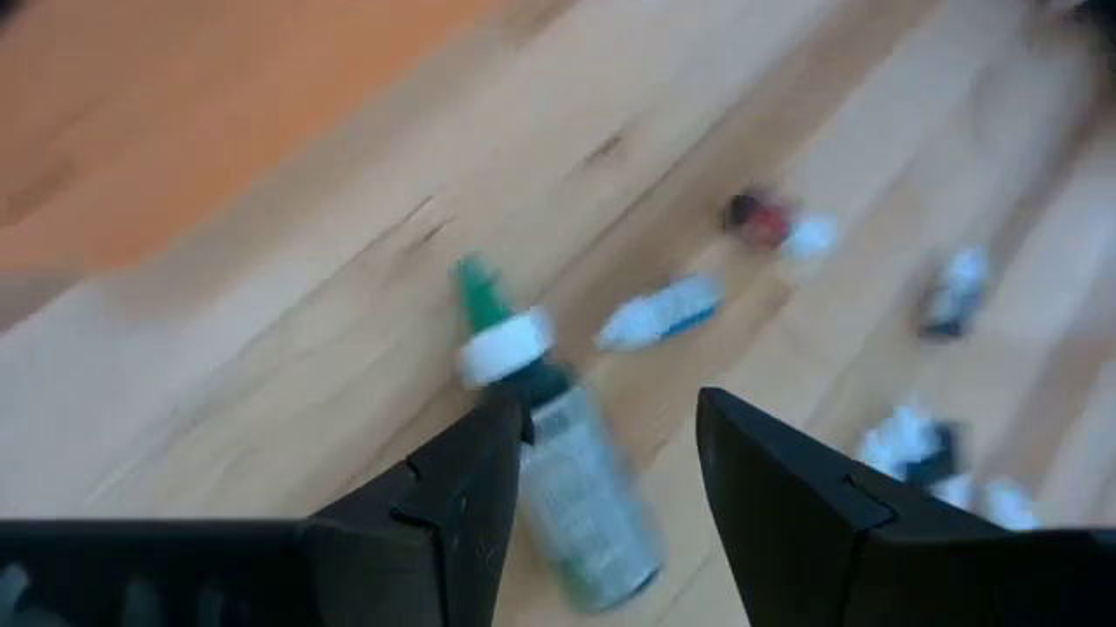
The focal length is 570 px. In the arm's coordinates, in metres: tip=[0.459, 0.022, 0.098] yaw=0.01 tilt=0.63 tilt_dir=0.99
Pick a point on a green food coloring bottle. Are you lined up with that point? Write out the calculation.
Green food coloring bottle: at (576, 488)
Going straight down, the gripper lands at: (488, 415)
Error right in the image ≈ 0.020 m
Error up in the image ≈ -0.023 m
Image right, in the arm's axes = (cos(yaw), sin(yaw)) = (cos(0.01), sin(0.01)) = (1.000, 0.010)
Image up, in the arm's axes = (-sin(yaw), cos(yaw)) = (-0.010, 1.000)
Move = error right × image right + error up × image up = 0.020 × (1.000, 0.010) + (-0.023) × (-0.010, 1.000) = (0.020, -0.023) m
New position = tip + move = (0.459, 0.022) + (0.020, -0.023) = (0.479, -0.001) m
Length of the move = √(0.020² + (-0.023)²) = 0.030 m
Lined up (within 0.02 m)? 0.030 ≥ 0.02, so no
